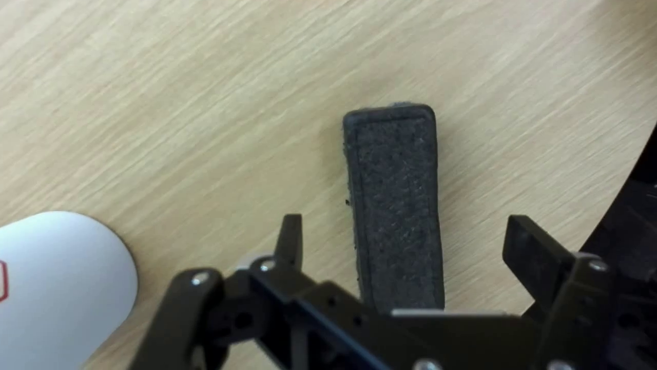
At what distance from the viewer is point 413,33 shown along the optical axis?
21.8 cm

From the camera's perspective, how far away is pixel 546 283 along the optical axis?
12.9cm

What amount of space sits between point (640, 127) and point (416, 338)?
23.6 centimetres

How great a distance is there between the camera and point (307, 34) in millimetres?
218

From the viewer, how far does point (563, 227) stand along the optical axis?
24.2 cm

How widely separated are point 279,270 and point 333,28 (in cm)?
15.8

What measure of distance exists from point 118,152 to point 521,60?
248mm

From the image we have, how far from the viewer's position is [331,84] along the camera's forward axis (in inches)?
8.80

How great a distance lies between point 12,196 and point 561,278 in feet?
0.986

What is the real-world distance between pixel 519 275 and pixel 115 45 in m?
0.242

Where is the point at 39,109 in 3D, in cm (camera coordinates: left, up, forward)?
(17.6, 4.7, 22.7)

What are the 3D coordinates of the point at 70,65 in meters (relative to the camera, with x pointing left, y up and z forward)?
(0.153, 0.072, 0.222)

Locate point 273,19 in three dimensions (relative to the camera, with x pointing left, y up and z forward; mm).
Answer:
(33, 96, 217)

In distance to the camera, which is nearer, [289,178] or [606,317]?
[606,317]

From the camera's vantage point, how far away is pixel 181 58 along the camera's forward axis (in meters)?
0.221

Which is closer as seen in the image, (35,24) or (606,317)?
(606,317)

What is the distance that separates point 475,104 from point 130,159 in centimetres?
21.3

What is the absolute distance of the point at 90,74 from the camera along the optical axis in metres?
0.223

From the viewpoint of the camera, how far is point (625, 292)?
110mm

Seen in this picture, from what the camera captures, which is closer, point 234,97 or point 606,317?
point 606,317

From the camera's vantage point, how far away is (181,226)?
24.3 centimetres
